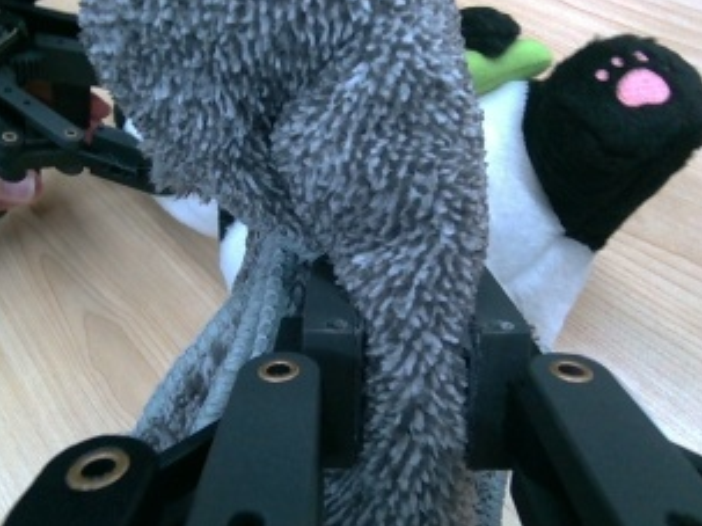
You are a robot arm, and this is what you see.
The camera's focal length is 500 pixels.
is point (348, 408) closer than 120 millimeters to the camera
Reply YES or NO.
YES.
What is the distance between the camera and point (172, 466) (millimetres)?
~64 millimeters.
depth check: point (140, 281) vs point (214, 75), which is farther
Point (140, 281).
